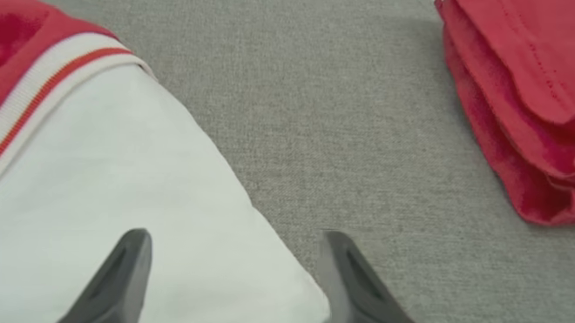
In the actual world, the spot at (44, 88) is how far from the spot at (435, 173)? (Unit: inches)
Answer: Best guess: 6in.
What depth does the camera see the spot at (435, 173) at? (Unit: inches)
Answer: I'd say 7in.
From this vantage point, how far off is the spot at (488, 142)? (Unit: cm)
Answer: I'd estimate 19cm.
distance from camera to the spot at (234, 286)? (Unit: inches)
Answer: It's about 5in away.
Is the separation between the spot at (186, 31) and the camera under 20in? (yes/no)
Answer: Yes.
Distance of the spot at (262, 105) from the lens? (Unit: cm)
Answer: The depth is 19cm.
